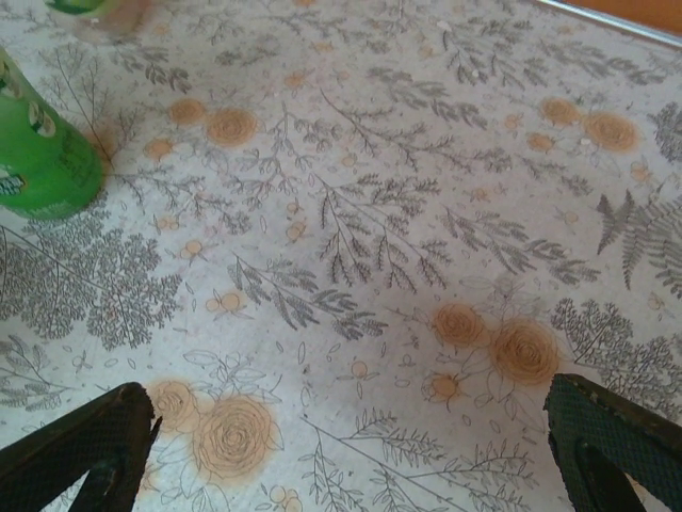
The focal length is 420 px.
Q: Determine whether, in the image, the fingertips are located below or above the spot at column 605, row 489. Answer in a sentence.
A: In the image, the fingertips are above the spot at column 605, row 489.
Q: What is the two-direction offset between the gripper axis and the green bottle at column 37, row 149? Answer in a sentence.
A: It needs 17.9 cm left and 2.1 cm up.
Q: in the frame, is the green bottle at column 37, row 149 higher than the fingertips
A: Yes.
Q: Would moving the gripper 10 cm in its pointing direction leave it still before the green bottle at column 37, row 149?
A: Yes.
